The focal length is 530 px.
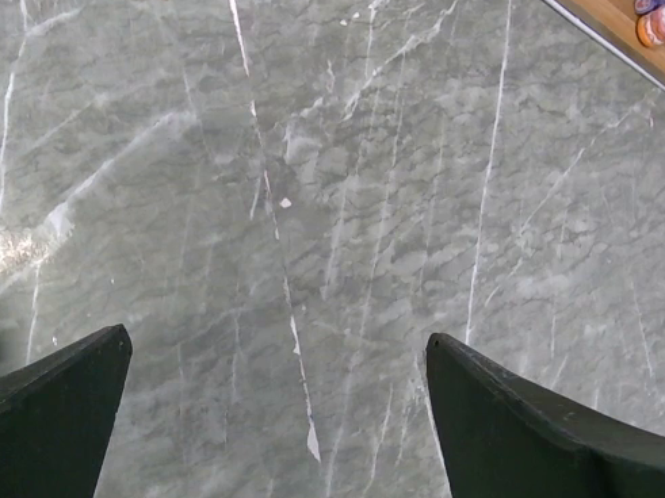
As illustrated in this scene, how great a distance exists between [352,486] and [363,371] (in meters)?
0.069

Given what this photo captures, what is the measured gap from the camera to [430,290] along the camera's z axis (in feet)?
1.136

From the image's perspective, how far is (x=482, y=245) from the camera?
1.206ft

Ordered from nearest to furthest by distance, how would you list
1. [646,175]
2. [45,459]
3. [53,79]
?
[45,459], [53,79], [646,175]

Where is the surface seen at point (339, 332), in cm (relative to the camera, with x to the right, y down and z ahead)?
(0.4, 5.0, 31.6)

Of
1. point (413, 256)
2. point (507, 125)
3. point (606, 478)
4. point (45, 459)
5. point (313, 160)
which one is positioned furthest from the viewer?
point (507, 125)

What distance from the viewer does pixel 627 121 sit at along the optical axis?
0.441 meters

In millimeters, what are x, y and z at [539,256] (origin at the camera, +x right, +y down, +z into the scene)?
(148, 6, 389)

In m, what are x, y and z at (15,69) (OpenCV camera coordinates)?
(-0.156, -0.088, 0.253)

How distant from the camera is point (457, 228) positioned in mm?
359

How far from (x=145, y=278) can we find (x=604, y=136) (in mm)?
360

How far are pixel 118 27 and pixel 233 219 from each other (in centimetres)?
11.7

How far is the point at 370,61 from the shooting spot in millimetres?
342

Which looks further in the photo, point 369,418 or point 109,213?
point 369,418

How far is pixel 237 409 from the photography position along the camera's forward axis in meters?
0.285

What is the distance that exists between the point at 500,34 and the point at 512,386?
13.73 inches

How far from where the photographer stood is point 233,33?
30.4 cm

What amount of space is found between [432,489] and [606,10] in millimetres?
371

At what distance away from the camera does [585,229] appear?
16.17 inches

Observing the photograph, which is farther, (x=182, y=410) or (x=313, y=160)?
(x=313, y=160)

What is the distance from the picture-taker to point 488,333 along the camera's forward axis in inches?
14.30

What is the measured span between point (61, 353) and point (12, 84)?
0.197 metres

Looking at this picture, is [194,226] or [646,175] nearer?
[194,226]
